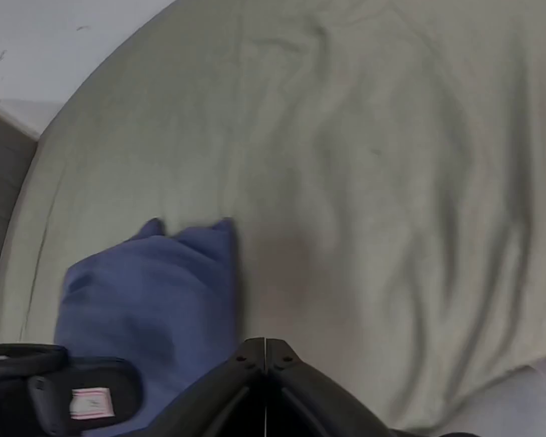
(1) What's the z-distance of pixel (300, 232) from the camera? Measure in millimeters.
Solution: ~216 millimetres
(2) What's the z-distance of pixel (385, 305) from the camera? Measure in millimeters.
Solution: ~169 millimetres
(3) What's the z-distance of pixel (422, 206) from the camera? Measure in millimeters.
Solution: ~182 millimetres
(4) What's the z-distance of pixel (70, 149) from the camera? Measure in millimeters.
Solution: ~594 millimetres
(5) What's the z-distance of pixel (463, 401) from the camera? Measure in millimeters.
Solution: ~124 millimetres
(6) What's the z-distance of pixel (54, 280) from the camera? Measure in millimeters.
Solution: ~375 millimetres
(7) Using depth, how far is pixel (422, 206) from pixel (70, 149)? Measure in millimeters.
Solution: ~762 millimetres
